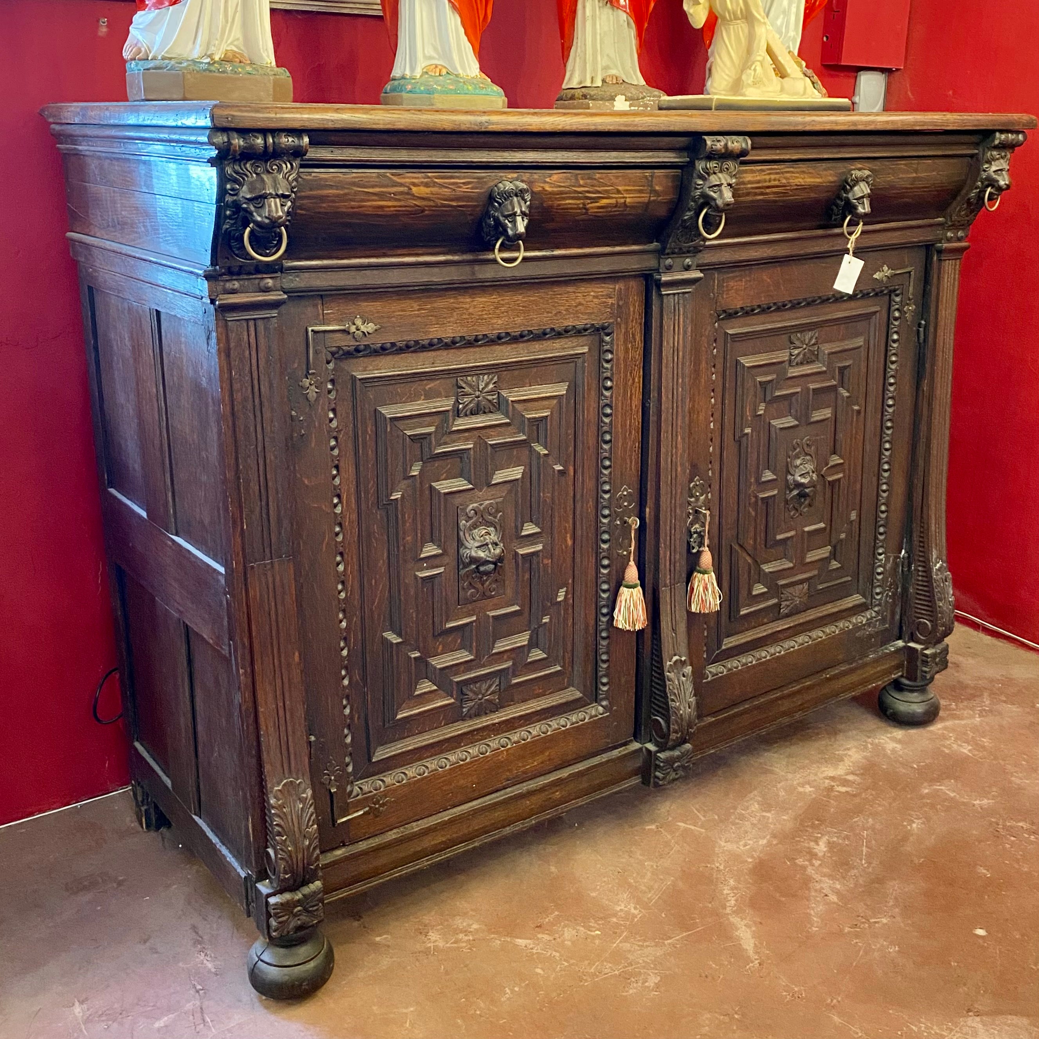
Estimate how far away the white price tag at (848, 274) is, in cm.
209.0
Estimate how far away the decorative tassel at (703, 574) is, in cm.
202.1
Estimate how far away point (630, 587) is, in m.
1.950
